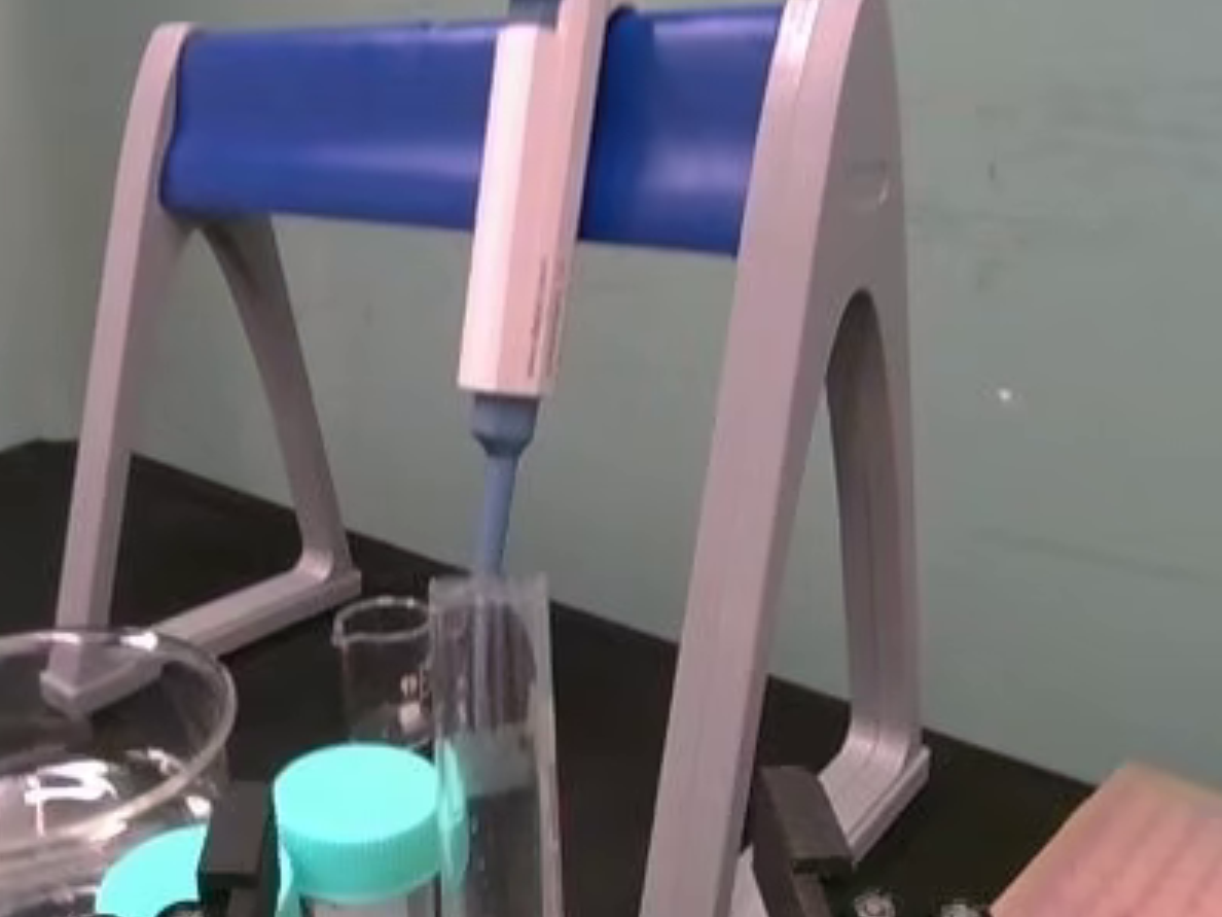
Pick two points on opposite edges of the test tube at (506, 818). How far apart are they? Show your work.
Physical span ~ 1.7 cm
Edges: (441, 821), (555, 816)
Span in pixels = sqrt((555 - 441)**2 + (821 - 816)**2) = 114 px
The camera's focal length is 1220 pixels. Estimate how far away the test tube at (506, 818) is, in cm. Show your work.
Depth = focal length * physical span / span in pixels = 1220 * 1.7 / 114 = 18.2 cm
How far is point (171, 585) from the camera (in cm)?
63.8
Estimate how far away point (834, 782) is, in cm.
41.5
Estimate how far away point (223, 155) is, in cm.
46.6
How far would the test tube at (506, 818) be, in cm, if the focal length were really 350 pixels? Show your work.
Depth = focal length * physical span / span in pixels = 350 * 1.7 / 114 = 5.2 cm
